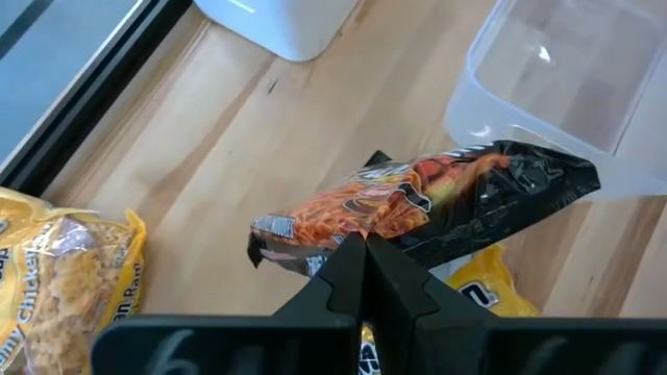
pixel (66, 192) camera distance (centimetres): 26
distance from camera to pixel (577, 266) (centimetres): 23
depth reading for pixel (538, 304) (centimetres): 23
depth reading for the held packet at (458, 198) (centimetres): 11
